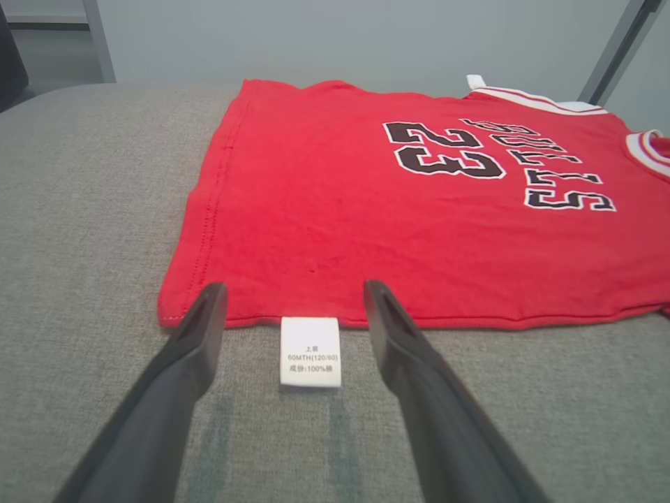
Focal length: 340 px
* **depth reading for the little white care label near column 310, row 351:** 149 mm
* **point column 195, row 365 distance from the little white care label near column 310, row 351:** 79 mm
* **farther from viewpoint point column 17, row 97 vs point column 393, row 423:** Point column 17, row 97
